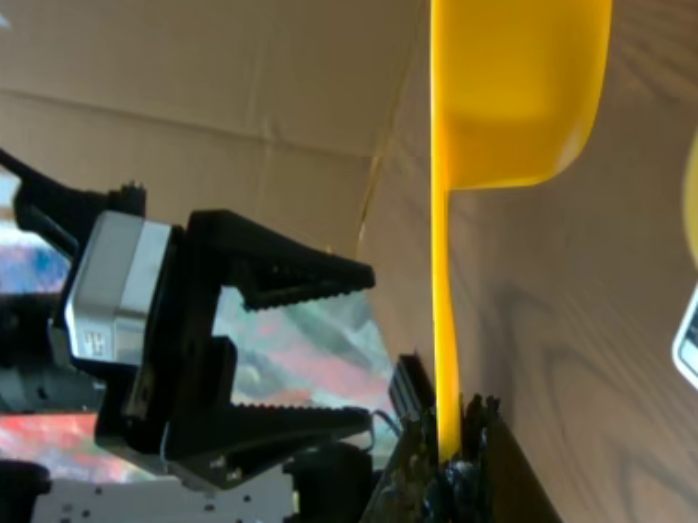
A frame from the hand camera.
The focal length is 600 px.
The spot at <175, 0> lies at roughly 33.2 in from the camera.
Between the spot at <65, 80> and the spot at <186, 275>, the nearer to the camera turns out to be the spot at <186, 275>.
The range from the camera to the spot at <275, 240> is 11.4 in.
